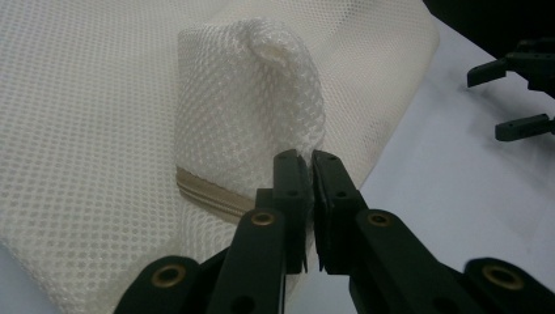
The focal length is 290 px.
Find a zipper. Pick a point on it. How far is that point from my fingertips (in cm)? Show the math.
Where the fingertips would meet: pixel (301, 176), depth ~ 11.4 cm
Zipper: pixel (203, 192), depth ~ 15.0 cm
Forward = object depth - fingertip depth = 15.0 - 11.4 = 3.6 cm
Right of the fingertips ~ -4.9 cm
Down from the fingertips ~ 1.1 cm
Straight-line distance = sqrt(forward**2 + right**2 + down**2) = sqrt(3.6**2 + (-4.9)**2 + 1.1**2) = 6.2 cm
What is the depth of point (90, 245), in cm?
11.4
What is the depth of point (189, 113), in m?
0.158
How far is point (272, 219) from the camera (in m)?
0.072
